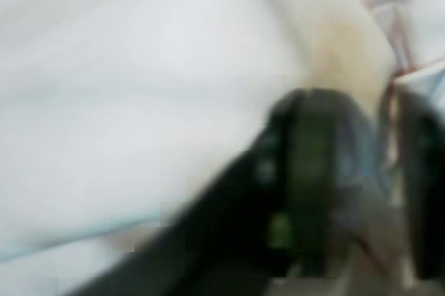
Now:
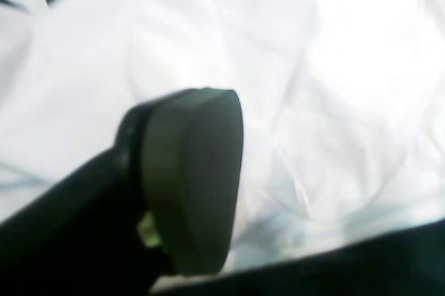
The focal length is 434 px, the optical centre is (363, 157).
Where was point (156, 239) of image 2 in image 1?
on the gripper
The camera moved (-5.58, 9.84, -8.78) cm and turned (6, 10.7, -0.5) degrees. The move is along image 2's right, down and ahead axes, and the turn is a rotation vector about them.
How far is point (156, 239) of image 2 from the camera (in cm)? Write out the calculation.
Same point in image 1: it moves with the camera, so can't triangulate
Depth ≈ 7.9 cm
